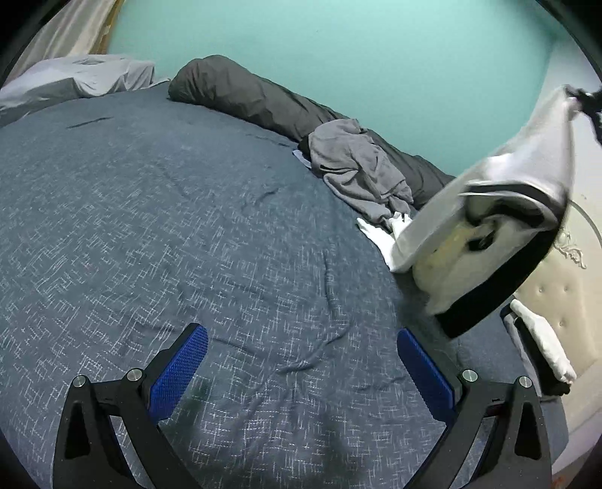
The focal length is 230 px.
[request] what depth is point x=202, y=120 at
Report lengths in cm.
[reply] roughly 59.8cm
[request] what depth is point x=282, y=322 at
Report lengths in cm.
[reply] roughly 24.0cm
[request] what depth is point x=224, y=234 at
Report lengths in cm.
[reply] roughly 28.8cm
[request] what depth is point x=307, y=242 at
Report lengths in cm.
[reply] roughly 36.2cm
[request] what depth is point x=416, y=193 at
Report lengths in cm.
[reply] roughly 94.8cm
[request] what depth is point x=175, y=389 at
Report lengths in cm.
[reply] roughly 7.1cm
